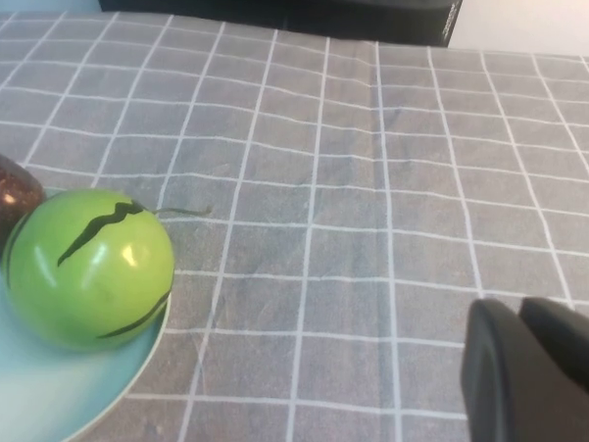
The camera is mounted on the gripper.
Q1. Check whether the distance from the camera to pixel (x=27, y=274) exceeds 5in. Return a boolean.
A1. true

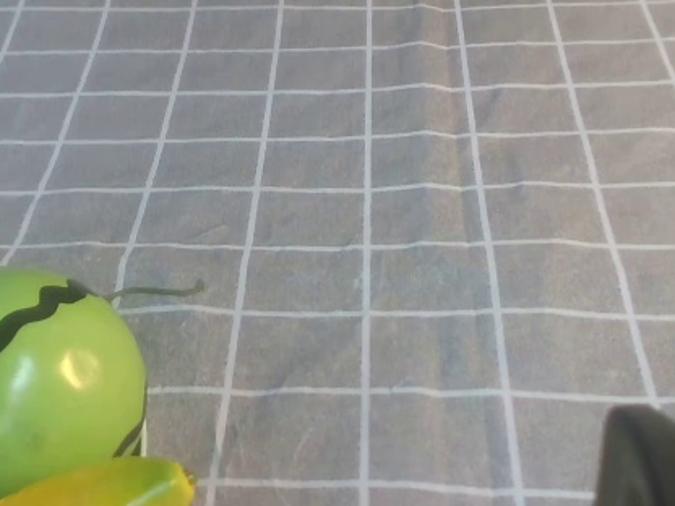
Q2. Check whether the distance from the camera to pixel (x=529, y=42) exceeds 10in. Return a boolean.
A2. true

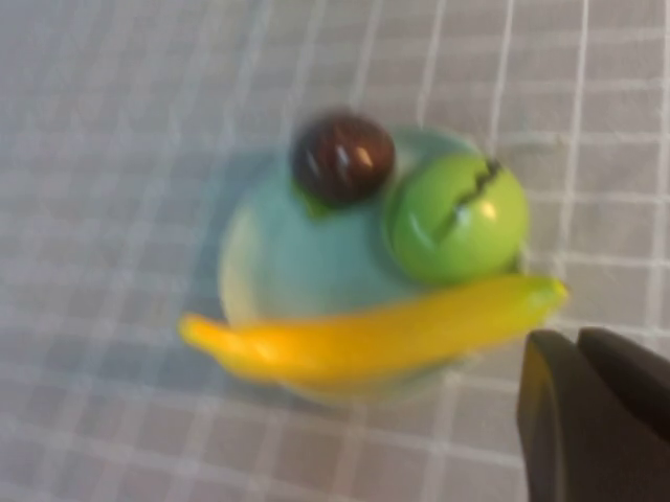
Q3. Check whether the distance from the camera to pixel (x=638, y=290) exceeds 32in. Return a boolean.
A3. false

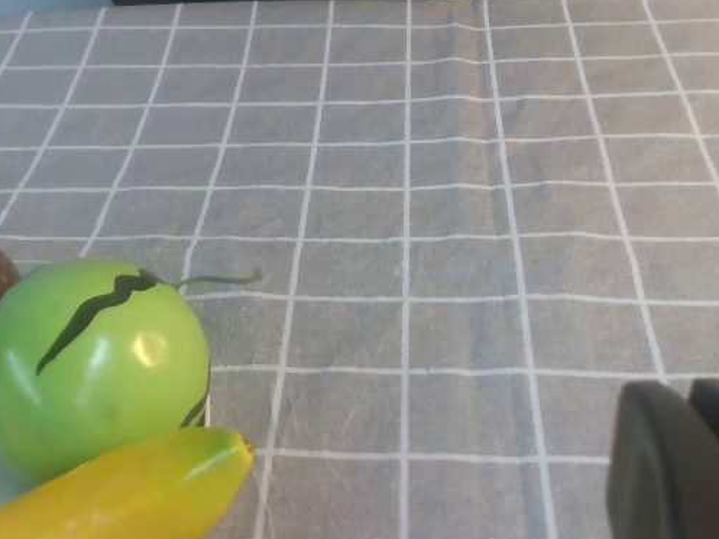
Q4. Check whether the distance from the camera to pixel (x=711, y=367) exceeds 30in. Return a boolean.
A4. false

